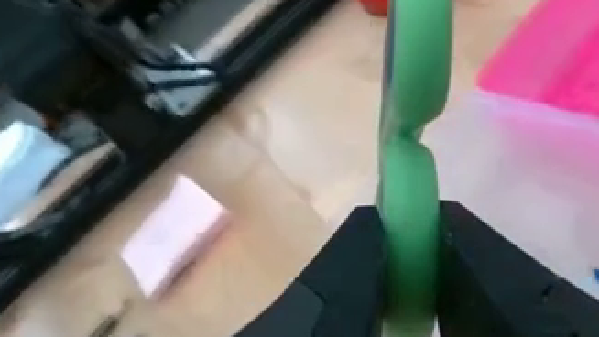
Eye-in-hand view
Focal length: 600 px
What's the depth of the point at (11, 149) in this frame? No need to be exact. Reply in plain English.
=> The point at (11, 149) sits 197 cm from the camera.
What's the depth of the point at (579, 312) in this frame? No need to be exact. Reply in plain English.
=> The point at (579, 312) sits 6 cm from the camera.
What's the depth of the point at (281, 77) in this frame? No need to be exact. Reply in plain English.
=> The point at (281, 77) sits 51 cm from the camera.
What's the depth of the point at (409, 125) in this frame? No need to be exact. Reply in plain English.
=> The point at (409, 125) sits 10 cm from the camera.
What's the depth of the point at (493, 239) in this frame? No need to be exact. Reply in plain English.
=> The point at (493, 239) sits 9 cm from the camera.
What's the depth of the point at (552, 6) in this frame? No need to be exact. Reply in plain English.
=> The point at (552, 6) sits 31 cm from the camera.
